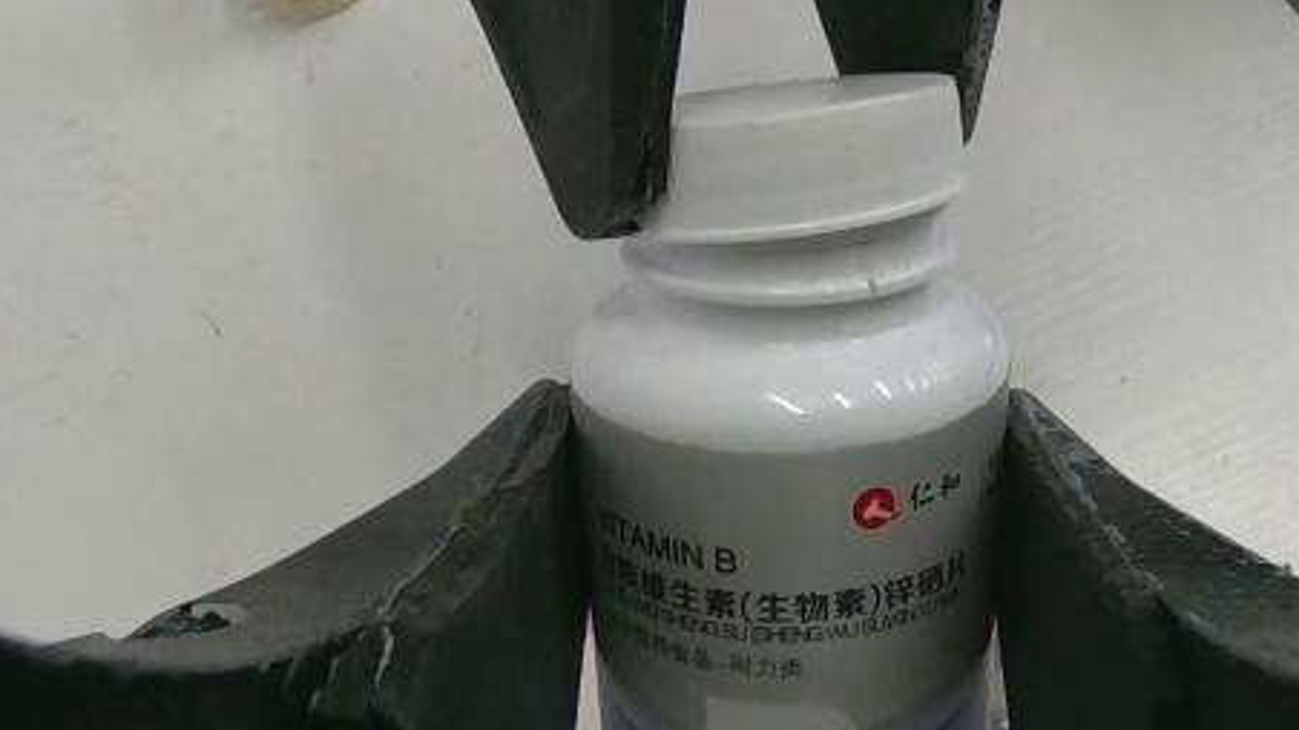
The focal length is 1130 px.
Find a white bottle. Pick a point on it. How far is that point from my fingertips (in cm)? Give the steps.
Where the fingertips would meet: pixel (801, 418), depth ≈ 14.9 cm
White bottle: pixel (788, 383), depth ≈ 10.9 cm
Ahead = object depth - fingertip depth = 10.9 - 14.9 = -4.0 cm
Right of the fingertips ≈ -0.1 cm
Down from the fingertips ≈ -0.8 cm
Distance = sqrt(ahead^2 + right^2 + down^2) = sqrt((-4.0)^2 + (-0.1)^2 + (-0.8)^2) = 4.1 cm
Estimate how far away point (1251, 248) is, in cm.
32.2
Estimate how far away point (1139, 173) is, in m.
0.336
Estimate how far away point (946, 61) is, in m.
0.126
